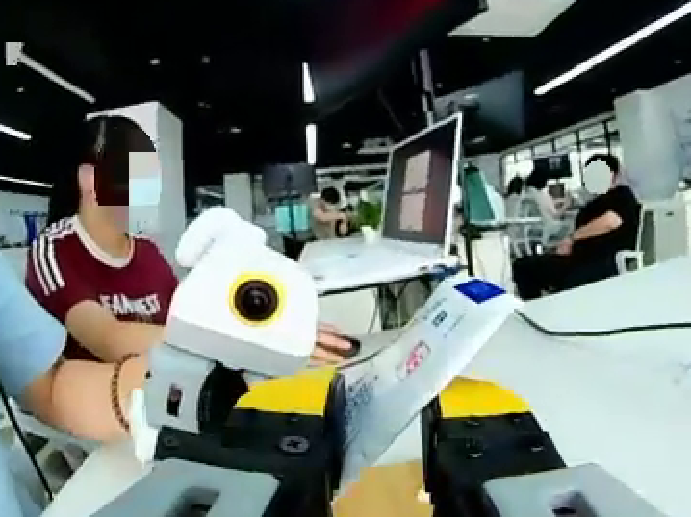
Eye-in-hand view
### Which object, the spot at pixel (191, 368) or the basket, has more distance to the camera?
Not found

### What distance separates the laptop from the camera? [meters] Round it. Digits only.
0.7

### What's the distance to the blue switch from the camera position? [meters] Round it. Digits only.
Not in frame

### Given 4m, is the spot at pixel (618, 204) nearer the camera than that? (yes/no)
Yes

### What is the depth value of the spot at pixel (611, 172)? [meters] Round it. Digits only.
2.0

